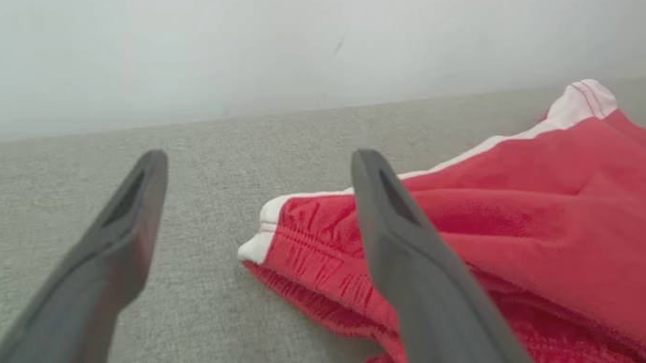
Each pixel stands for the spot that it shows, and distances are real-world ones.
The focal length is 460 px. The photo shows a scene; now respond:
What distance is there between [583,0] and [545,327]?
0.531 m

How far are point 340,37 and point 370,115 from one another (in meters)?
0.137

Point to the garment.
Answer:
[594, 235]

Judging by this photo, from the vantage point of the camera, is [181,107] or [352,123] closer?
[352,123]

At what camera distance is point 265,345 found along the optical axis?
0.595 feet

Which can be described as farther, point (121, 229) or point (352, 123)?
point (352, 123)

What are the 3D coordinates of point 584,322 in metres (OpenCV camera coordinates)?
(0.079, 0.043, 0.152)

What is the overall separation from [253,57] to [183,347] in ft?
1.077

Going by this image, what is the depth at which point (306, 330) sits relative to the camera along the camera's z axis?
0.191 metres

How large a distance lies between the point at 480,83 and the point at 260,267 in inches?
17.79

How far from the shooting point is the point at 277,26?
0.435m

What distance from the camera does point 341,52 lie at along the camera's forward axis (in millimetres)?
477

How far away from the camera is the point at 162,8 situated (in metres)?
0.383

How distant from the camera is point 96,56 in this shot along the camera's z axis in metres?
0.382

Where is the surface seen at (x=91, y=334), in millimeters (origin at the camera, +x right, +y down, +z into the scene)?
(-35, 24, 66)

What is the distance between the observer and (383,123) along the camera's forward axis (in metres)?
0.364

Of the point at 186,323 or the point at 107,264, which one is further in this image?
the point at 186,323

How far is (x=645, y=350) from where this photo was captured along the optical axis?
0.153 m
